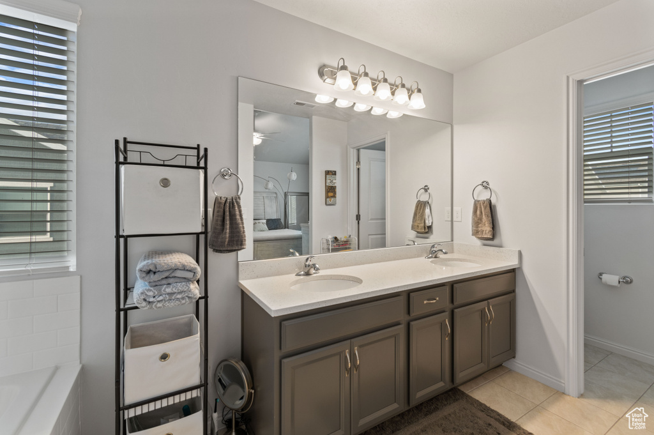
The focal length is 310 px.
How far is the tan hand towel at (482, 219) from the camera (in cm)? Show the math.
Edges: (482, 199), (482, 240)
Actual size ~ 31.8 cm
Size in the image = 240 - 199 = 41 px
Depth = focal length * actual size / size in the image = 310 * 31.8 / 41 = 240.4 cm
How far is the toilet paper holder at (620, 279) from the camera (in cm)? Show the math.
Edges: (598, 277), (632, 281)
Actual size ~ 28.1 cm
Size in the image = sqrt((632 - 598)**2 + (281 - 277)**2) = 34 px
Depth = focal length * actual size / size in the image = 310 * 28.1 / 34 = 256.2 cm
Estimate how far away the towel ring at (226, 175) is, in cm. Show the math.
Edges: (211, 184), (244, 184)
Actual size ~ 17.9 cm
Size in the image = 244 - 211 = 33 px
Depth = focal length * actual size / size in the image = 310 * 17.9 / 33 = 168.2 cm
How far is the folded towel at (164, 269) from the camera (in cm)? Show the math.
Edges: (136, 272), (200, 268)
Actual size ~ 26.7 cm
Size in the image = sqrt((200 - 136)**2 + (272 - 268)**2) = 64 px
Depth = focal length * actual size / size in the image = 310 * 26.7 / 64 = 129.3 cm
